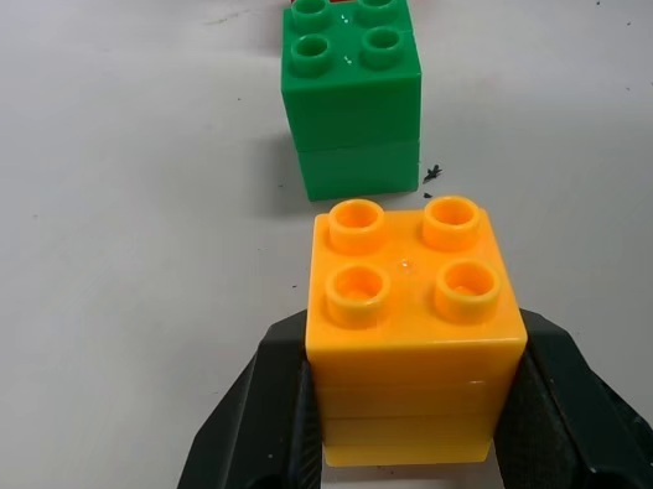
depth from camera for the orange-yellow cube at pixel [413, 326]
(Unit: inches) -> Roughly 2.8 in from the viewpoint.
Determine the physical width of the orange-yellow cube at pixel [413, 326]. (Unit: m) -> About 0.032 m across.
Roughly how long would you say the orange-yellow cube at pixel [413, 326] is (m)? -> It's 0.048 m long.
